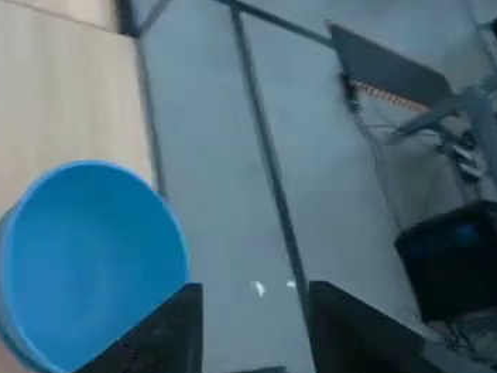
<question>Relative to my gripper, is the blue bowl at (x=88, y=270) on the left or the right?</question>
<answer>left</answer>
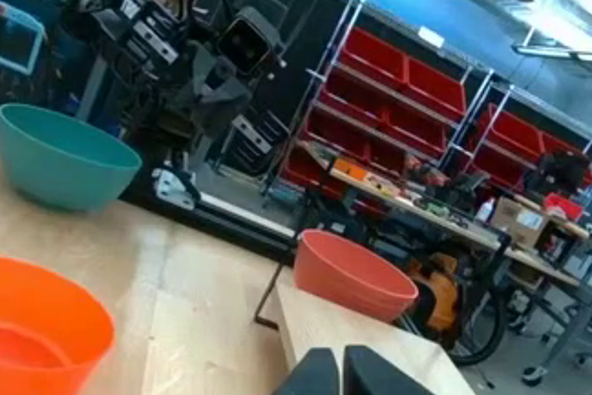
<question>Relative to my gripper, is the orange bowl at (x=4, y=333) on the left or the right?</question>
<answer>left</answer>
